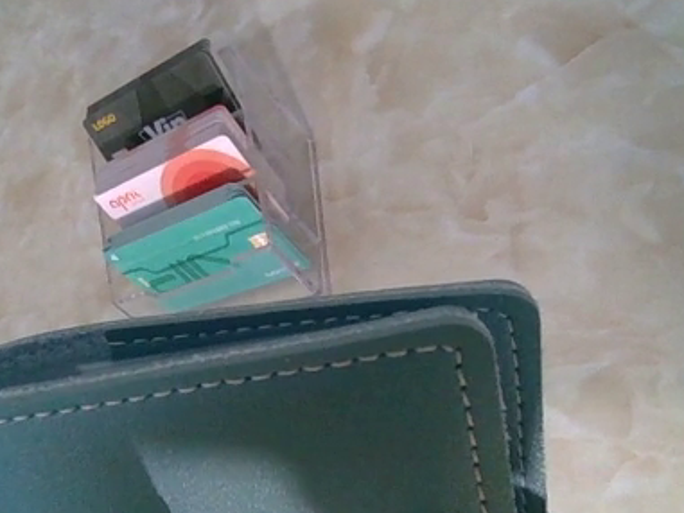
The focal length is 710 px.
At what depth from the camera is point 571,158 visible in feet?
0.991

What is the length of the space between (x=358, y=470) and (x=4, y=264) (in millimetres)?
485

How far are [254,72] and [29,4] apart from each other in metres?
0.285

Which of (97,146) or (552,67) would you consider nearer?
(552,67)

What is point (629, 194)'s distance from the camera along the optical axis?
28.6 centimetres

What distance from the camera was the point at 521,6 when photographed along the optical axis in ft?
1.104

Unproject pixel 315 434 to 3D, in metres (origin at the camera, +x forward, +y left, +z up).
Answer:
(0.080, 0.003, -0.020)

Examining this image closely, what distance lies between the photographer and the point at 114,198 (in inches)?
13.83

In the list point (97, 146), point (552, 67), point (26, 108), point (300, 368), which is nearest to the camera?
point (300, 368)

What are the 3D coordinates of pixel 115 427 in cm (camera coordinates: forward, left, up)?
(8.0, 2.7, -2.0)

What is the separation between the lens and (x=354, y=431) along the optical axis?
7.9cm

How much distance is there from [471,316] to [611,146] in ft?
0.800

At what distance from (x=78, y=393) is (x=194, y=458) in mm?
16

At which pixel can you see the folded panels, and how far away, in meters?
(259,411), 0.079 meters

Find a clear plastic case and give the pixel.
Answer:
[201, 196]

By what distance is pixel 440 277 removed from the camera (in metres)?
0.316

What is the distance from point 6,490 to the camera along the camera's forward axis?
0.281 feet

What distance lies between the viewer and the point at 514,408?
0.092 metres

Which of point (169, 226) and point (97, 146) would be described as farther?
point (97, 146)
